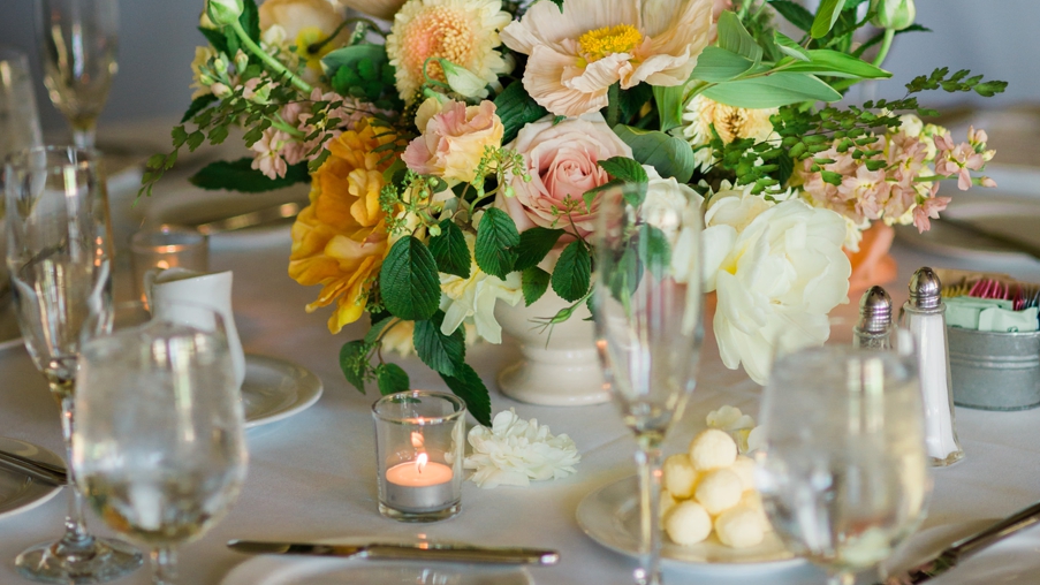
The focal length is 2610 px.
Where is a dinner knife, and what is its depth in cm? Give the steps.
Position in the image: (394, 549)
Edges: (229, 544), (556, 556)
Size in the image = sqrt((556 - 229)^2 + (556 - 544)^2) = 327 px
Actual size ≈ 16.5 cm
Distance from the camera = focal length * actual size / size in the image = 2610 * 16.5 / 327 = 131.7 cm
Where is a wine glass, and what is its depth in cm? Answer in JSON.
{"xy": [646, 377], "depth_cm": 123.1}
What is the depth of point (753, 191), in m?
1.425
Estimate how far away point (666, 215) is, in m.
1.230
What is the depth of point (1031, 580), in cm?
128.4
